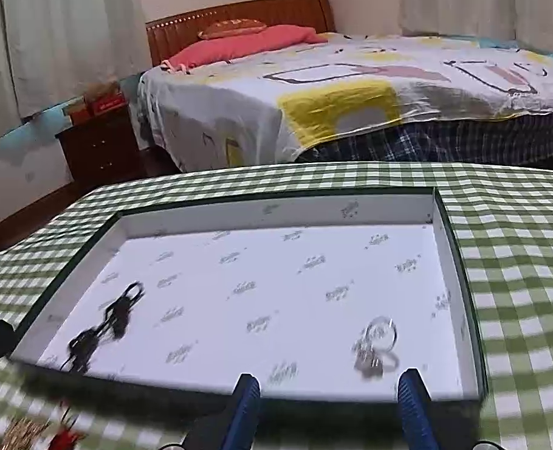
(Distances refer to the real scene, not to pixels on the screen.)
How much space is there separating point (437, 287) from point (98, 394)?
0.791ft

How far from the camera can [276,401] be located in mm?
155

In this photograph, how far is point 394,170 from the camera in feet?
1.529

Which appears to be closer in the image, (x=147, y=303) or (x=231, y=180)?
(x=147, y=303)

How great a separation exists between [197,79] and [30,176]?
1689mm

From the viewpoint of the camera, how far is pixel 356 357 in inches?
8.05

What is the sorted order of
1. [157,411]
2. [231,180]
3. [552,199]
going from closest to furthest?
[157,411]
[552,199]
[231,180]

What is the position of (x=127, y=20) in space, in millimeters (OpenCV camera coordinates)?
(-978, -1333, 1991)

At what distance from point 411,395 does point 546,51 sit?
1.753 m

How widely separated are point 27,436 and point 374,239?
0.316 meters

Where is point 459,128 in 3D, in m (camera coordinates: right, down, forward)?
(0.364, -0.213, 0.684)

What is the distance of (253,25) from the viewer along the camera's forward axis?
2077 millimetres

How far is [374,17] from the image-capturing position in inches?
87.22

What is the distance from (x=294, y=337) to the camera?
229mm

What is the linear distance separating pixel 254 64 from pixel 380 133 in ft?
2.921

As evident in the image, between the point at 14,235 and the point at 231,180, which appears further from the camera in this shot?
the point at 14,235

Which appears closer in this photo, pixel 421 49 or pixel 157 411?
pixel 157 411

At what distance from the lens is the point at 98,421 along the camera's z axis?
0.197 metres

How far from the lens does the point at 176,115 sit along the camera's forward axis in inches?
49.14

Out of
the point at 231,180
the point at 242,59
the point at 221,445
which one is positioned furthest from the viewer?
the point at 242,59

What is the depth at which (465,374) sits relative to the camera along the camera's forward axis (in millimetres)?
166

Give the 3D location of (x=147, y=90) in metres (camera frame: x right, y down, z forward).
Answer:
(-0.724, -0.765, 1.905)

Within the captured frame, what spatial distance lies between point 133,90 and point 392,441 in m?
2.496
